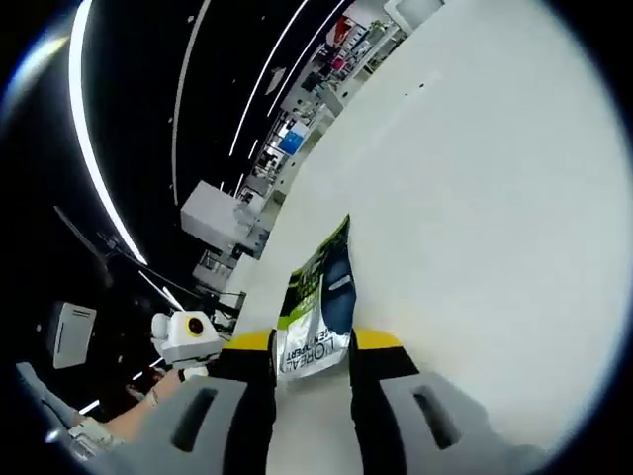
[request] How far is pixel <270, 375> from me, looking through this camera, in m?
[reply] The distance from the camera to pixel <270, 375> is 0.068m.
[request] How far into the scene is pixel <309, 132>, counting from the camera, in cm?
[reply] Pixel <309, 132> sits 235.0cm from the camera.
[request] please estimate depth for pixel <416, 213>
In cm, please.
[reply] The range from the camera to pixel <416, 213> is 12.7cm.
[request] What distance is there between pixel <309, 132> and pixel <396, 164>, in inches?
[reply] Pixel <309, 132> and pixel <396, 164> are 98.3in apart.
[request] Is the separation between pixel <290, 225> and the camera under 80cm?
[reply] Yes
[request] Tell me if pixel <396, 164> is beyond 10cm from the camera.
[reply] Yes
